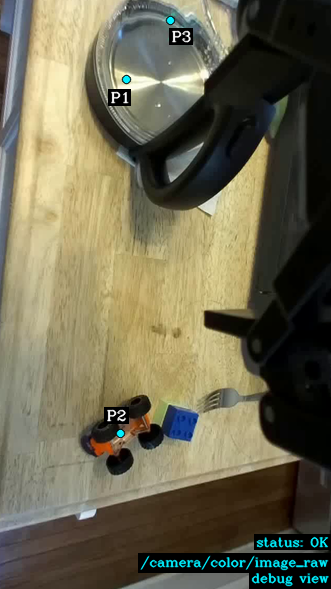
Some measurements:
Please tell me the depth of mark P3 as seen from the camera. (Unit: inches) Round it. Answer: 15 in.
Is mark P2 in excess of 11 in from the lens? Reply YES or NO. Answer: YES.
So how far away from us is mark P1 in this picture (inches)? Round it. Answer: 15 in.
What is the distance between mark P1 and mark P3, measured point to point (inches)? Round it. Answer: 4 in.
